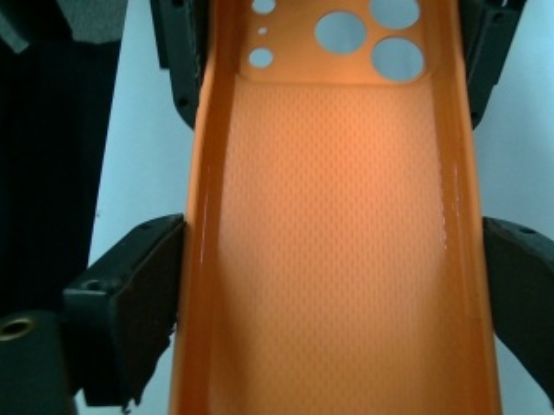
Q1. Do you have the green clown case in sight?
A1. no

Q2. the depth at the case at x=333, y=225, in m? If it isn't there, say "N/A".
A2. 0.09

